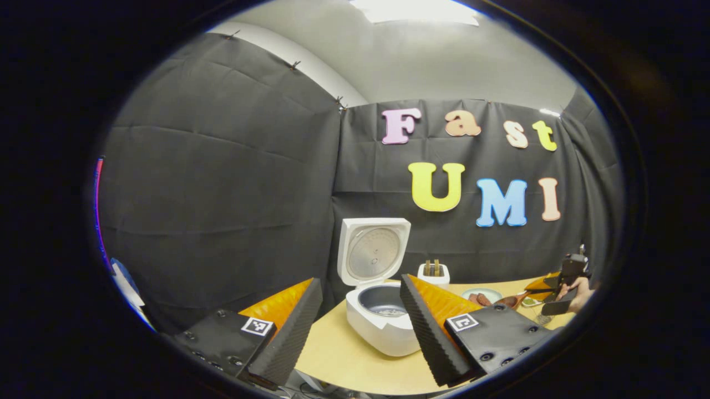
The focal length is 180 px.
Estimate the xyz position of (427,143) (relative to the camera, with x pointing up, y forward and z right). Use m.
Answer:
(0.448, 1.071, 0.488)

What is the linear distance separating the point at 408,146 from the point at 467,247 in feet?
2.775

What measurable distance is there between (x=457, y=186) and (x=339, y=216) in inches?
32.60

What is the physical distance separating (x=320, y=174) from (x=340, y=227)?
44.1cm

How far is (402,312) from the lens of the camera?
1.742ft

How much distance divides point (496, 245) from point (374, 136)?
122.5 centimetres

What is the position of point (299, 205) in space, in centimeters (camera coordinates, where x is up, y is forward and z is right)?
(-2.6, 101.7, -33.7)

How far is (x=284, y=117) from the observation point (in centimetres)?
86.8

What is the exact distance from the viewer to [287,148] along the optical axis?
0.913 metres

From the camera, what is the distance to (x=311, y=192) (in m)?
1.116

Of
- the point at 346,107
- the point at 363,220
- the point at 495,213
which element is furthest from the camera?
the point at 346,107

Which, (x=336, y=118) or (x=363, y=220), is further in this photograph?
(x=336, y=118)

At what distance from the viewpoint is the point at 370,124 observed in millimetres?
1305

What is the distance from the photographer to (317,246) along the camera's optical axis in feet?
3.766

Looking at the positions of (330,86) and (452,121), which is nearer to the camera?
(452,121)

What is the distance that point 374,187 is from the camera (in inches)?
46.68

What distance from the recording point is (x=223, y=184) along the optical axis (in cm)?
58.2
